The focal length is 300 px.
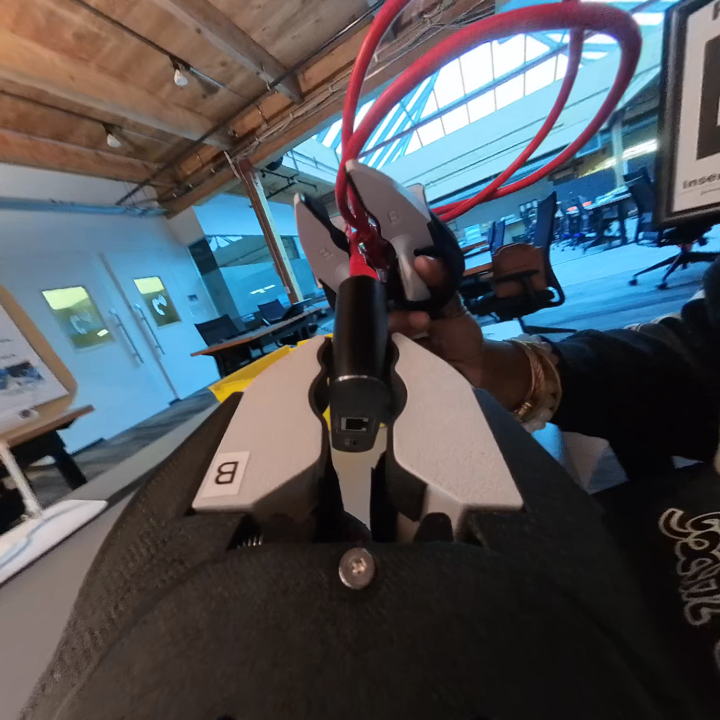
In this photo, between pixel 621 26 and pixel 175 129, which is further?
pixel 175 129

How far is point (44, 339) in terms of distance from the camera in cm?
46.0

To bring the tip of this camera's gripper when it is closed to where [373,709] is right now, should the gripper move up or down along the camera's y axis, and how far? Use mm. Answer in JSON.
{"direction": "down", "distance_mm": 52}

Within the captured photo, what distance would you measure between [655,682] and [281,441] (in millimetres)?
74

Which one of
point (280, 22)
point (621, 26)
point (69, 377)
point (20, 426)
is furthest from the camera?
point (280, 22)

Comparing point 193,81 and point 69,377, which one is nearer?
point 69,377

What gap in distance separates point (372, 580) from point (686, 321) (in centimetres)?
34.0

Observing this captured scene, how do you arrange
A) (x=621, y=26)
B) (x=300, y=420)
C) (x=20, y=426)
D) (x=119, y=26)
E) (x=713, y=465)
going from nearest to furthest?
(x=300, y=420), (x=621, y=26), (x=713, y=465), (x=20, y=426), (x=119, y=26)

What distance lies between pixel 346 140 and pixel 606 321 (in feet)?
9.246

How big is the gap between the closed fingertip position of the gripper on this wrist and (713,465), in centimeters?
25.3

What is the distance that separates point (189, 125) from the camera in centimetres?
367.3

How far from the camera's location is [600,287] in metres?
3.082

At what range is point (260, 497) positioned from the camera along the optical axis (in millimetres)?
64

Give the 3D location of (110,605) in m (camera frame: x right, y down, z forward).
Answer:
(-0.040, 0.039, 0.049)

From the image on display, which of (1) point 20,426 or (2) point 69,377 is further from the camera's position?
(2) point 69,377

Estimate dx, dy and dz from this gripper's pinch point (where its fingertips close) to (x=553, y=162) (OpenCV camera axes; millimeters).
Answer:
(120, -112, 43)

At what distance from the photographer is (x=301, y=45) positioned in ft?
10.951

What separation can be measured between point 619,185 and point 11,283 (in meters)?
8.008

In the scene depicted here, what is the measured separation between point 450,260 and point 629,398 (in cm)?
20.3

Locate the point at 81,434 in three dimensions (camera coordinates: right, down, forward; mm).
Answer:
(-3477, 933, 3767)

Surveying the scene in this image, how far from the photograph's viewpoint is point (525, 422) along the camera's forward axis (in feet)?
0.820

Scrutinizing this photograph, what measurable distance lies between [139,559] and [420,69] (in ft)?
0.523

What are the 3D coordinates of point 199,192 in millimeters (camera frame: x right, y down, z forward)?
(-2599, -2702, 4886)

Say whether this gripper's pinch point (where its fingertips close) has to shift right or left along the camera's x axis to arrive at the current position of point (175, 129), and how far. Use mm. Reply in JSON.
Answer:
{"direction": "left", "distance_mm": 2154}

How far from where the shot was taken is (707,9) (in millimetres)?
411

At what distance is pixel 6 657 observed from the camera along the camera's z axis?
23.6 cm

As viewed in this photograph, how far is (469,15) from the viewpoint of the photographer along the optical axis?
3.014 m
